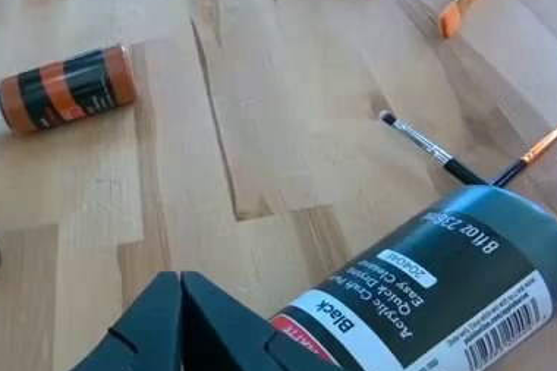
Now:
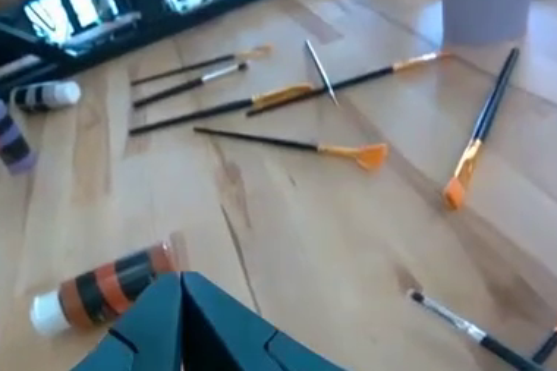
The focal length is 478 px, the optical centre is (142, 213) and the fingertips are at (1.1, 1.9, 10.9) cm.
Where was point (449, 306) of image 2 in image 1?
[420, 130]
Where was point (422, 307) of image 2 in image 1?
[392, 129]
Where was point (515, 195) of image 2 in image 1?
[512, 26]
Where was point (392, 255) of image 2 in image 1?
[369, 79]
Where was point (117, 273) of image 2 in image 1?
[66, 73]
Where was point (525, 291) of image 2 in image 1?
[500, 121]
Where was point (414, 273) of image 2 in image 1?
[389, 97]
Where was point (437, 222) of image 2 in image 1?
[424, 49]
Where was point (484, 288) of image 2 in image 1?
[459, 116]
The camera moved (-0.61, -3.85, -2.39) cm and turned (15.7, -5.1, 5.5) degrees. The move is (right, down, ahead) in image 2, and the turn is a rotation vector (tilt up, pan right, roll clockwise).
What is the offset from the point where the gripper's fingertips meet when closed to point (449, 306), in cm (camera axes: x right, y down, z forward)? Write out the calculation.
In image 1: (420, 130)
Lens distortion: small
Without the rotation = (420, 130) rotated by (-15.7, 5.1, -5.5) degrees = (471, 231)
Disparity in y = 231 - 306 = -75 px
Pixels from centre = 231 - 213 = 18 px
Depth = (focal length * move down - pixels from centre * move ahead) / disparity = (478 * (-3.85) - 18 * (-2.39)) / (-75) = (-1840.3 - (-43.02)) / (-75) = -1797.28 / (-75) = 24.0 cm
Right of the camera ≈ 15.6 cm
Down from the camera ≈ 4.8 cm
From the fingertips = (right, down, depth) - fingertips = (15.6, 4.8, 24.0) - (1.1, 1.9, 10.9) = (14.5, 2.9, 13.1) cm
Between the fingers? no
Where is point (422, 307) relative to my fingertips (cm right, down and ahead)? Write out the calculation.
In image 1: (392, 129)
Lens distortion: small
Without the rotation = (392, 129) rotated by (-15.7, 5.1, -5.5) degrees = (441, 233)
Disparity in y = 233 - 307 = -74 px
Pixels from centre = 233 - 213 = 20 px
Depth = (focal length * move down - pixels from centre * move ahead) / disparity = (478 * (-3.85) - 20 * (-2.39)) / (-74) = (-1840.3 - (-47.8)) / (-74) = -1792.5 / (-74) = 24.2 cm
Right of the camera ≈ 14.4 cm
Down from the camera ≈ 4.8 cm
From the fingertips = (right, down, depth) - fingertips = (14.4, 4.8, 24.2) - (1.1, 1.9, 10.9) = (13.3, 2.9, 13.3) cm
Between the fingers? no
